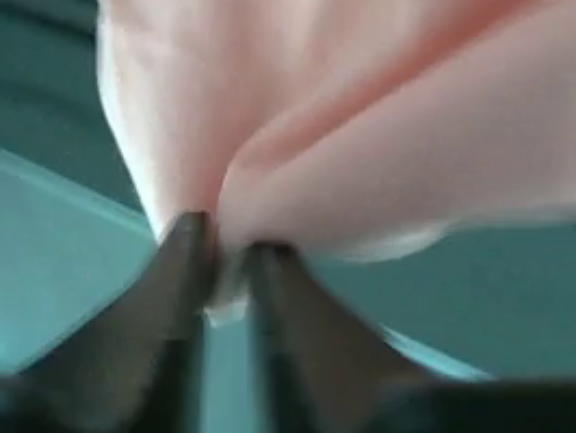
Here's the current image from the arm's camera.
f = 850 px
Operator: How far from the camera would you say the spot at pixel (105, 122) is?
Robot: ~17.1 in.
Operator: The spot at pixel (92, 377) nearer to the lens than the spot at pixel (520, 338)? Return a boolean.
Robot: True
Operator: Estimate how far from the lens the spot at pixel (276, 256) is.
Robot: ~4.7 in.
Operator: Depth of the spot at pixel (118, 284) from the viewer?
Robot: ~22.6 in.
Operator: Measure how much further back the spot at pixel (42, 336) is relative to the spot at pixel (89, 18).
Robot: ~14.0 in.
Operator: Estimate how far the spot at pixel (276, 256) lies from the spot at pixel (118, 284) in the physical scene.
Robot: ~18.5 in.
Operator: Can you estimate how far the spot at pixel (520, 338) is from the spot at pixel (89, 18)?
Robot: ~9.4 in.
